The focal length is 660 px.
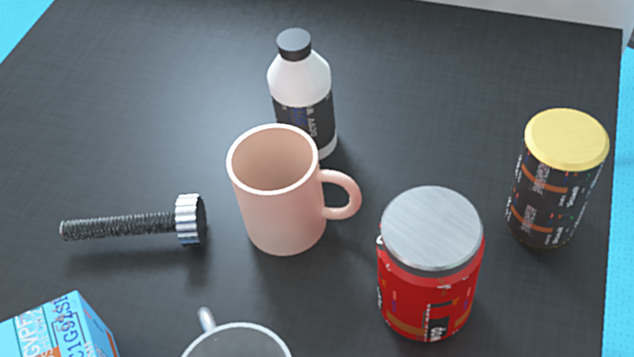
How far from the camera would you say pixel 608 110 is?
0.68 metres

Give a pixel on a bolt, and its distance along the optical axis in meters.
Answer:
(121,227), 0.609 meters

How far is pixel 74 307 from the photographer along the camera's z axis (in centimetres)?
50.5

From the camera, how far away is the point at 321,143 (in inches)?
25.95

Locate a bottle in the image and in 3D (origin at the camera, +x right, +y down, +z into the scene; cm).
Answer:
(303, 90), at (-1.2, -8.0, 60.0)

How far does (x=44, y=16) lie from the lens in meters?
0.86

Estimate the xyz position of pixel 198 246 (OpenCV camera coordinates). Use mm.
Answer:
(-112, 65, 625)

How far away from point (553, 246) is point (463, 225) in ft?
0.52

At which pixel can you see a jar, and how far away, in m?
(428,262), 0.454 m

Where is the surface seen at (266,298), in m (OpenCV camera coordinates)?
(-0.045, 0.107, 0.585)

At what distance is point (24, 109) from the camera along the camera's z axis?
0.76 m

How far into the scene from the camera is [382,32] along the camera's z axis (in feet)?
2.59

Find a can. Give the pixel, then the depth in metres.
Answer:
(554, 176), 0.505 metres

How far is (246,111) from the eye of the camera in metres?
0.73

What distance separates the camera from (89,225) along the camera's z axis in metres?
0.61
